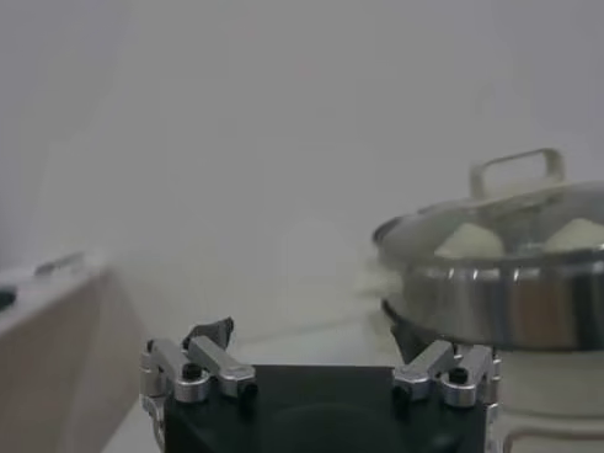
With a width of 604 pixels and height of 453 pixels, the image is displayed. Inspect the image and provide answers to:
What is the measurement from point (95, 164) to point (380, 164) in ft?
1.65

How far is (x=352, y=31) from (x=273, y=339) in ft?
1.81

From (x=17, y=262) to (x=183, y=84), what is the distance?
1.493 feet

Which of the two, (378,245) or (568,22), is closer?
(378,245)

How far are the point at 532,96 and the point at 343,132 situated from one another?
315mm

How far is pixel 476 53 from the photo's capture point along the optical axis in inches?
25.97

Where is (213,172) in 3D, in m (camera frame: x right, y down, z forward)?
(-0.156, -0.094, 0.710)

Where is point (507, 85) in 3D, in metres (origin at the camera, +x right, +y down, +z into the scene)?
(0.339, -0.233, 0.668)

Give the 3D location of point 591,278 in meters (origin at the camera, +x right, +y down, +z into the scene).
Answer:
(0.197, 0.035, 0.275)

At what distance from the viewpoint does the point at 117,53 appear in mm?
677

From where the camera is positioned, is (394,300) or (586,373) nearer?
(586,373)

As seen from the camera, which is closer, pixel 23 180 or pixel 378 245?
pixel 378 245

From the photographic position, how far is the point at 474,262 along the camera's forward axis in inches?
11.93

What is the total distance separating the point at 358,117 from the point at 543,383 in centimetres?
50.1

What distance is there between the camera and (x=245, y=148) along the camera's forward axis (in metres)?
0.70

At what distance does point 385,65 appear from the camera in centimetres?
67.3

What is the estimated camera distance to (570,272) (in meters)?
0.28

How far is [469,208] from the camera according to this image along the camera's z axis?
1.674 ft

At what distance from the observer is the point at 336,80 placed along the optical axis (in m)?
0.68

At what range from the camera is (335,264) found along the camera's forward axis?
0.74 m

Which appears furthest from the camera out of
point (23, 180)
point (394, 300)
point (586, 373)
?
point (23, 180)

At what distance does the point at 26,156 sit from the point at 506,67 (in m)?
0.84

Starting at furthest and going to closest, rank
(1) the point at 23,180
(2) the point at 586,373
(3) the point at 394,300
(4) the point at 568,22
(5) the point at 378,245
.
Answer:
(1) the point at 23,180 → (4) the point at 568,22 → (5) the point at 378,245 → (3) the point at 394,300 → (2) the point at 586,373
